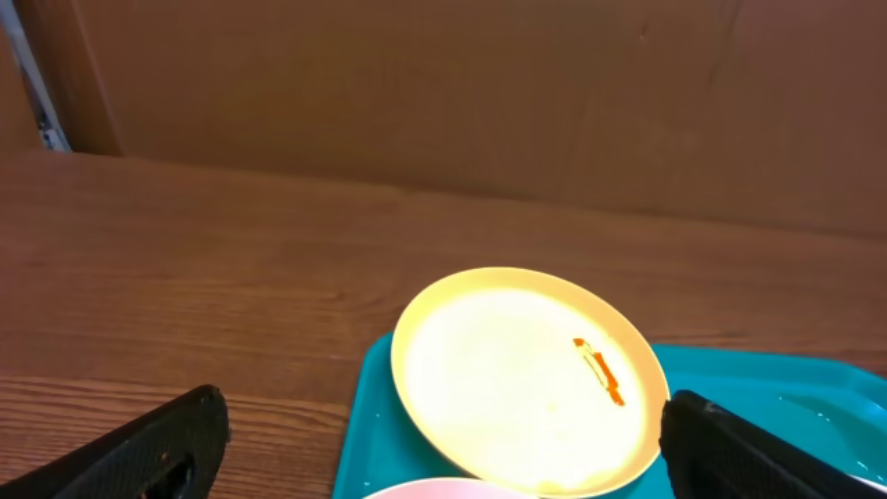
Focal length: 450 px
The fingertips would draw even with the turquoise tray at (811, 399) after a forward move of 185 millimetres.
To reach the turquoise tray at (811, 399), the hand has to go right.
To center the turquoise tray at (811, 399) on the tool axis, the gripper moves 279 millimetres to the right and 179 millimetres down.
